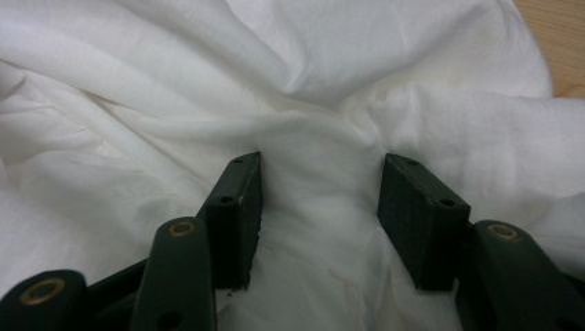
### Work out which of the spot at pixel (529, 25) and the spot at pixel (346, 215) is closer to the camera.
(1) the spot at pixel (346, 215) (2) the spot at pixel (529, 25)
1

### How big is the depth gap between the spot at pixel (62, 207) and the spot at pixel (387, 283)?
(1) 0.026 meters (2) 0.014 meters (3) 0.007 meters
1

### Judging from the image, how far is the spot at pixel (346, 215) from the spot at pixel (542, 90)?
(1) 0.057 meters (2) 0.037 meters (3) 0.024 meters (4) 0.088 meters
4

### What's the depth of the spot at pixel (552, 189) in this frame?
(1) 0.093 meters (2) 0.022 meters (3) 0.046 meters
1

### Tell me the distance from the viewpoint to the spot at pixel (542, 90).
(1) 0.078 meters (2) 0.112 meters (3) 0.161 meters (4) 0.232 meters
2

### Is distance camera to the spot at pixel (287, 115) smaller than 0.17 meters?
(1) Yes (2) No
1

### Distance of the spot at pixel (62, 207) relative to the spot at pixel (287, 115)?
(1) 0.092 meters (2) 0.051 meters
1

